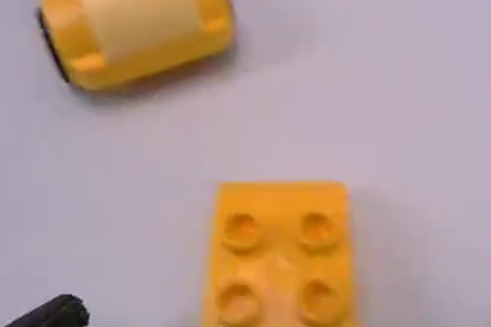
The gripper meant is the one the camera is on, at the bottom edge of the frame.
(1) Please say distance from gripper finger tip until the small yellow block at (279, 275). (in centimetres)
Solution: 1.0 centimetres.
